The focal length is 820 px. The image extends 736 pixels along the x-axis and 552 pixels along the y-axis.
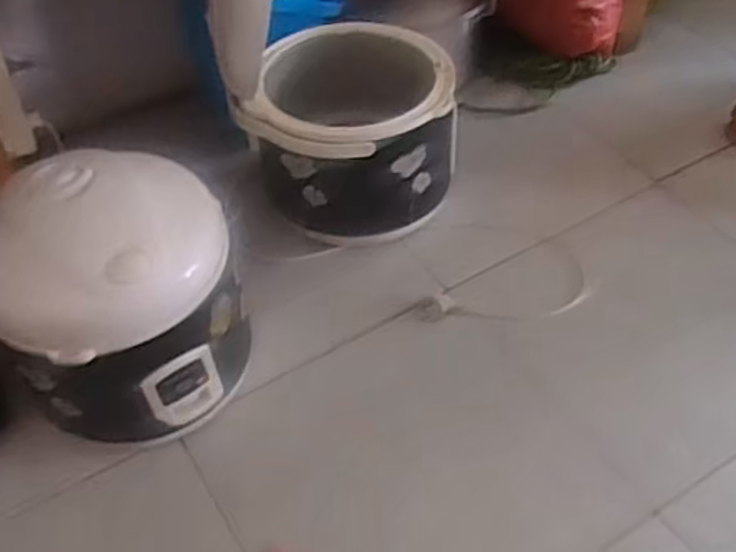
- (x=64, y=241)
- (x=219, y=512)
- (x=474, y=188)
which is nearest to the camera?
(x=64, y=241)

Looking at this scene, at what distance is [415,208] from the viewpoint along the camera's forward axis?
1110 millimetres

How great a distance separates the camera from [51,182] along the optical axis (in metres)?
0.88

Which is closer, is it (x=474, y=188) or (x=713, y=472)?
(x=713, y=472)

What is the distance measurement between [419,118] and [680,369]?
1.472ft

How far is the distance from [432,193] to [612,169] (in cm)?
38.6

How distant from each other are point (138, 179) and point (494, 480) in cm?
51.1

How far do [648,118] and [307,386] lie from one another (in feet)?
2.54

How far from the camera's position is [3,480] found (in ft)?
2.96

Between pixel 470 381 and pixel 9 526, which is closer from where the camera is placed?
pixel 9 526

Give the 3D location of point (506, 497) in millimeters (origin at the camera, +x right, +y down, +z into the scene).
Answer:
(157, 250, 907)

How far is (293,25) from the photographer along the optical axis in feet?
3.98

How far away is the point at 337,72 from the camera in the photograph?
1123 millimetres

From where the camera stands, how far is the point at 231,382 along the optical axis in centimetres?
95.4

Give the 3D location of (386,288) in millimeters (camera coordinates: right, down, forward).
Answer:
(28, 18, 1110)

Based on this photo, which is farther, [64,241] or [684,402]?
[684,402]

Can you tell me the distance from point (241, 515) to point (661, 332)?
1.819 ft

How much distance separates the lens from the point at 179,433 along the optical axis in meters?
0.95

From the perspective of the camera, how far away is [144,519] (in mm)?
909

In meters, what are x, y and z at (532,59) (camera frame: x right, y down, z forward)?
(0.293, -0.382, 1.434)

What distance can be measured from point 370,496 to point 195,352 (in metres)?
0.25

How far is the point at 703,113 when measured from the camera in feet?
4.36

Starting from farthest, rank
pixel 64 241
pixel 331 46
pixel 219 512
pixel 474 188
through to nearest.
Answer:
1. pixel 474 188
2. pixel 331 46
3. pixel 219 512
4. pixel 64 241
